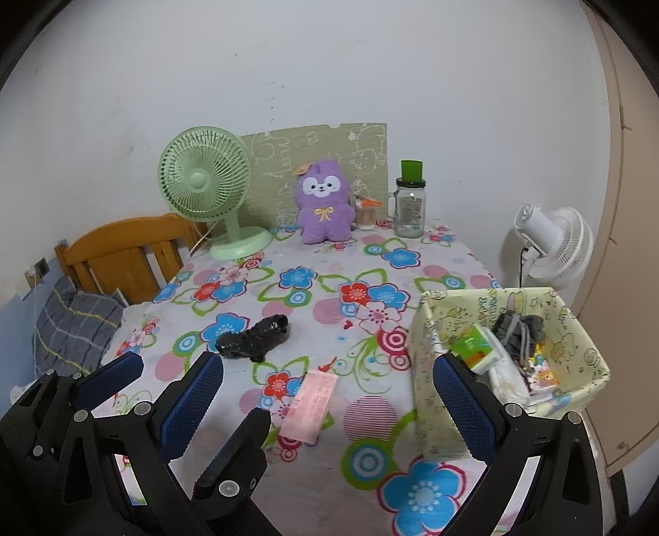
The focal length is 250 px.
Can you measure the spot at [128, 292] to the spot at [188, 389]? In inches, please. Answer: 42.5
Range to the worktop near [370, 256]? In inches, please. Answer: 20.9
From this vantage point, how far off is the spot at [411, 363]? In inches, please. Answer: 11.6
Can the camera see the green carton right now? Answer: yep
